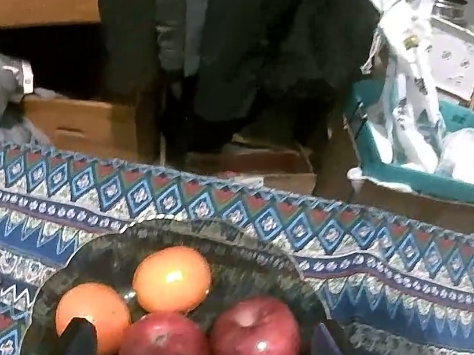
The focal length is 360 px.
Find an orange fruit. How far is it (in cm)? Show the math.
Location: (174, 278)
Opposite edges: (132, 279), (210, 279)
Span in the image = 210 − 132 = 78 px
Real span ≈ 6.4 cm
Distance = focal length × real span / span in the image = 360 × 6.4 / 78 = 29.5 cm
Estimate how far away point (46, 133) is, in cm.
87.1
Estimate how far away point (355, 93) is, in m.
0.592
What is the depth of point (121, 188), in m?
0.398
